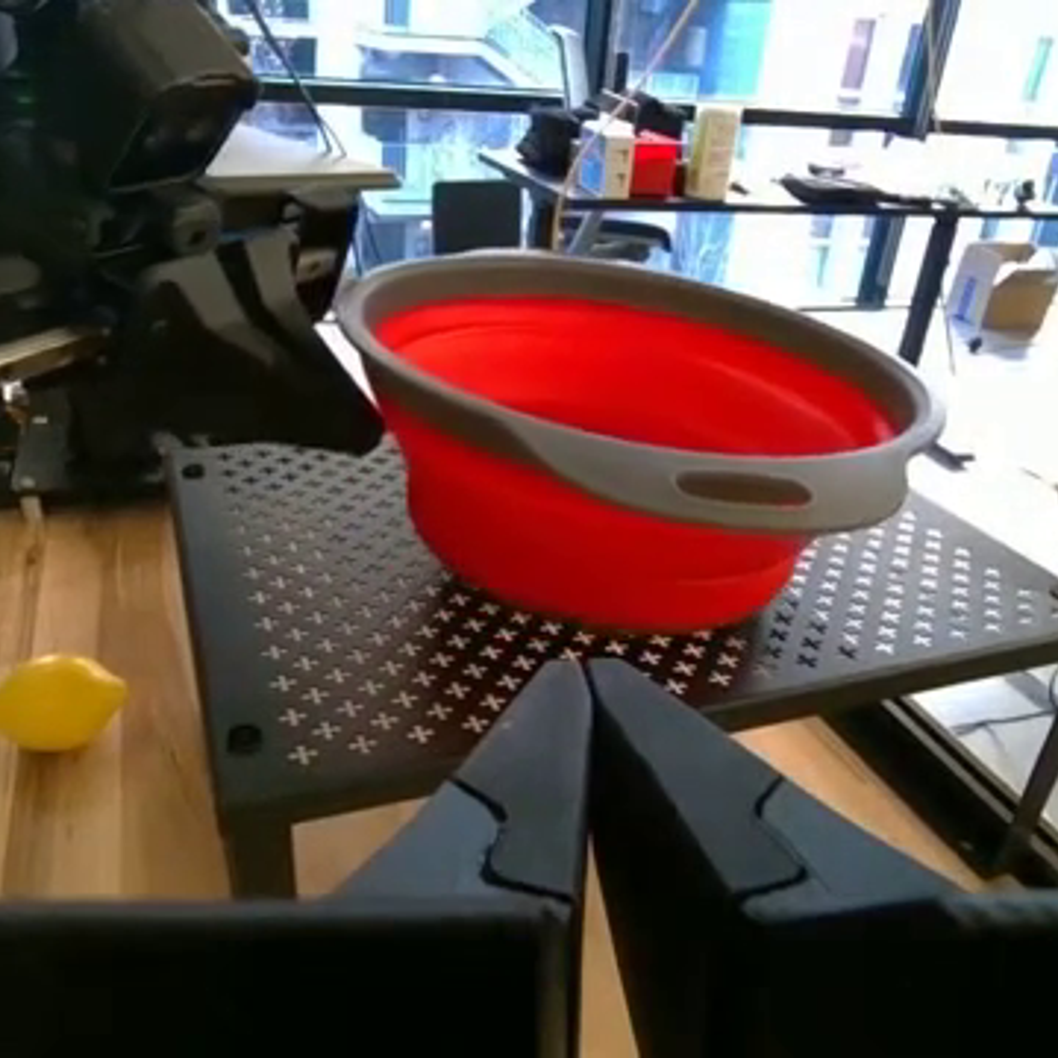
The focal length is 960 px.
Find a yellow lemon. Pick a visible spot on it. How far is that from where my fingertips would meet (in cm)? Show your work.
Where the fingertips would meet: at (599, 695), depth ~ 10.9 cm
Yellow lemon: at (54, 703), depth ~ 42.1 cm
Ahead = object depth - fingertip depth = 42.1 - 10.9 = 31.2 cm
Right of the fingertips ~ -21.0 cm
Down from the fingertips ~ 5.7 cm
Total distance = sqrt(ahead**2 + right**2 + down**2) = sqrt(31.2**2 + (-21.0)**2 + 5.7**2) = 38.0 cm
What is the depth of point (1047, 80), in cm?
440.4
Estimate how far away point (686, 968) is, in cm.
6.9
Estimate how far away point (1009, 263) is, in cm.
432.8
